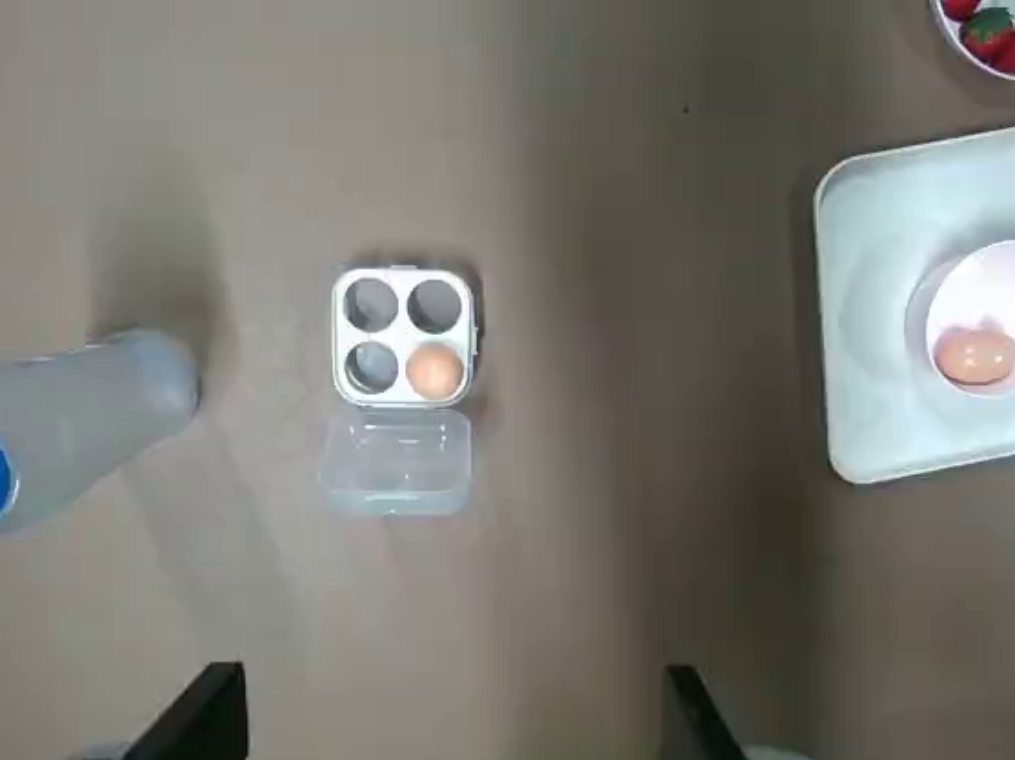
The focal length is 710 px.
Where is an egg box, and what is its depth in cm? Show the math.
Pixel: (393, 313)
Endpoints: (333, 337), (475, 337)
Size in pixels = 475 - 333 = 142 px
Real size ≈ 10.7 cm
Distance = focal length · real size / size in pixels = 710 · 10.7 / 142 = 53.5 cm
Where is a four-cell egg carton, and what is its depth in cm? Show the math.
Pixel: (397, 459)
Endpoints: (336, 388), (465, 395)
Size in pixels = √((465 - 336)² + (395 - 388)²) = 129 px
Real size ≈ 9.8 cm
Distance = focal length · real size / size in pixels = 710 · 9.8 / 129 = 53.9 cm
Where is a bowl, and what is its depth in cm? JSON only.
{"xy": [1008, 286], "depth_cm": 55.5}
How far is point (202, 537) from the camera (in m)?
0.587
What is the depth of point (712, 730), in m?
0.112
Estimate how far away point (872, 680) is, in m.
0.657
